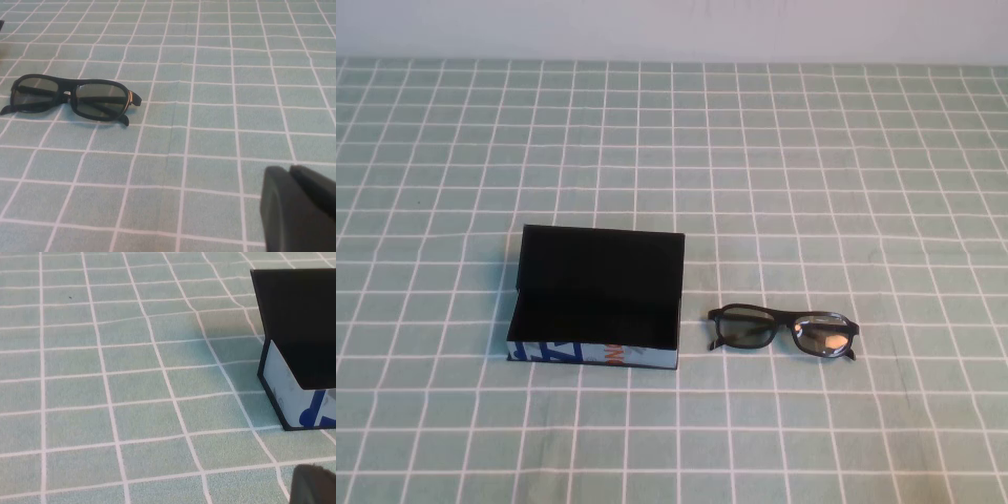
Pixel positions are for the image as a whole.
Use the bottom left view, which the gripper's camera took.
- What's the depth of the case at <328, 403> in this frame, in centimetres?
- Around 32.2 cm.
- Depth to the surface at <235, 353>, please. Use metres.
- Around 0.411 m.
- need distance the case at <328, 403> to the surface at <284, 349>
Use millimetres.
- Around 56 mm.
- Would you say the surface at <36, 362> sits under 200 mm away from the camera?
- No.
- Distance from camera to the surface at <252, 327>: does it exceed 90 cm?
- No.
